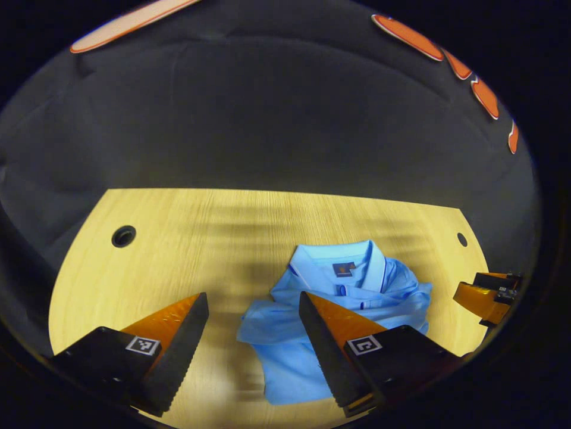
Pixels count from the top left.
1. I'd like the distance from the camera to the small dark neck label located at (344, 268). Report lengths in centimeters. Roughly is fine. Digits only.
32
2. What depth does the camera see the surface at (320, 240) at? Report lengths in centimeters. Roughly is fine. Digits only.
36
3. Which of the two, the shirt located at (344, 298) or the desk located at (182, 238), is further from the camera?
desk
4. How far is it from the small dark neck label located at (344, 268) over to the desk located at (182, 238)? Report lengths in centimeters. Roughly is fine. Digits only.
30
